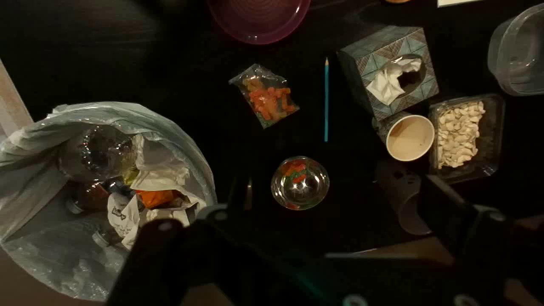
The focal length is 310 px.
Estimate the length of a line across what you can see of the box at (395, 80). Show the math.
Physical span ≈ 14.5 cm
Edges: (374, 33), (408, 106)
Span in pixels = sqrt((408 - 374)^2 + (106 - 33)^2) = 81 px
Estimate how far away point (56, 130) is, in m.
0.38
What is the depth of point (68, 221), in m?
0.50
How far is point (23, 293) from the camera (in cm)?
65.3
